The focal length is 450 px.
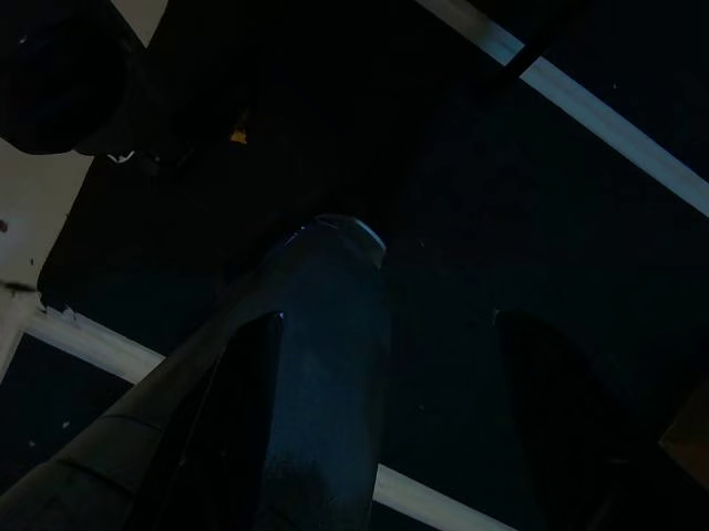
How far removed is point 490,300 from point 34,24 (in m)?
0.583

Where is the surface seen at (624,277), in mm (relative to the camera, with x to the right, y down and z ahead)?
(388, 25, 643)

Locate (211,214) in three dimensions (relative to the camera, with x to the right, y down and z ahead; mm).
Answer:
(-204, -66, 642)

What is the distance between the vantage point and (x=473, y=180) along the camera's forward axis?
62.4 centimetres

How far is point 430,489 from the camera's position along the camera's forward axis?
70.8cm

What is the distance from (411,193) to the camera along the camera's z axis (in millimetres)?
627

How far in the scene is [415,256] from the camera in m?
0.643

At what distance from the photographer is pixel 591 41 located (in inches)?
23.08

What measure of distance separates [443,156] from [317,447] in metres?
0.561

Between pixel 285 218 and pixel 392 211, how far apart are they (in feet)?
0.499

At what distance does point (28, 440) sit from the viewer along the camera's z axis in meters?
0.736

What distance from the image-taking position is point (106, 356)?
68.9cm

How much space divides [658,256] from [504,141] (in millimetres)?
278

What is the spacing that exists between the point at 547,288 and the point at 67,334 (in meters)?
0.722

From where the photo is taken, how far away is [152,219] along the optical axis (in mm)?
649

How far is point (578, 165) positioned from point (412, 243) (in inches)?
9.86

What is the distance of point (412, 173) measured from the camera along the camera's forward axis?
623mm

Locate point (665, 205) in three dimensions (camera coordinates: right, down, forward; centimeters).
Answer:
(43.4, -7.6, 62.4)
